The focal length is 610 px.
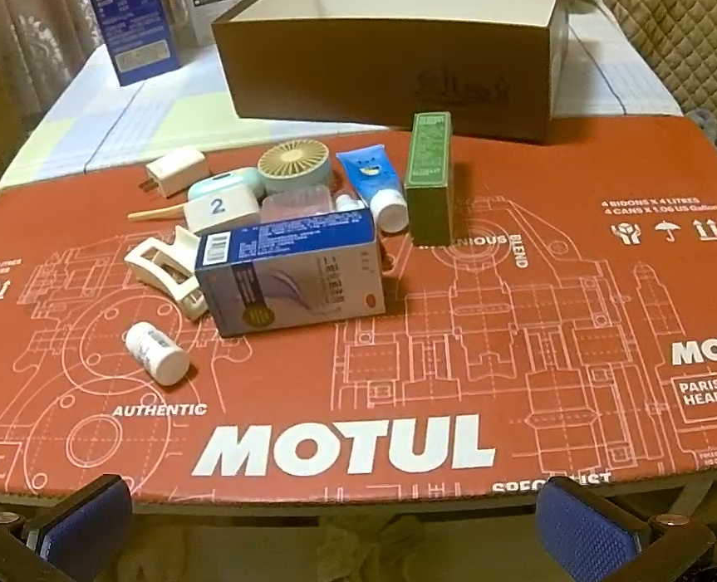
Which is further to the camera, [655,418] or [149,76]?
[149,76]

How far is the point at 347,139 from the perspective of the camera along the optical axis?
1.995 ft

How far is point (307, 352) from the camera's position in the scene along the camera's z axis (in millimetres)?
412

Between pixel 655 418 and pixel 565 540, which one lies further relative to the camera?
pixel 655 418

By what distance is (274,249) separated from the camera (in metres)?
0.392

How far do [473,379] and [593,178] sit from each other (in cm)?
24.7

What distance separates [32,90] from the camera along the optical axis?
1850 millimetres

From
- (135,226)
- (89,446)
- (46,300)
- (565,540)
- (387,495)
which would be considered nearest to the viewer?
(565,540)

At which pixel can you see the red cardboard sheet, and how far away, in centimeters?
(586, 291), 41.9 centimeters

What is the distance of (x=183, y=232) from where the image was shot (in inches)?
18.41

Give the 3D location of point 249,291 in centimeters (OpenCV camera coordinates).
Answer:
(-7.1, 0.0, 40.3)

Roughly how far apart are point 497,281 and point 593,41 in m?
0.469

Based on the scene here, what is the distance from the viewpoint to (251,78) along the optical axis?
625 mm

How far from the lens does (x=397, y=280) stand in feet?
1.480

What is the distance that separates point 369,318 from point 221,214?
14.5cm

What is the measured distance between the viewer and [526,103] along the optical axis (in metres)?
0.536

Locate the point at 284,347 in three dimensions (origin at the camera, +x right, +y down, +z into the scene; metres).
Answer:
(-0.050, 0.038, 0.417)

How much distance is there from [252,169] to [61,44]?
5.492ft
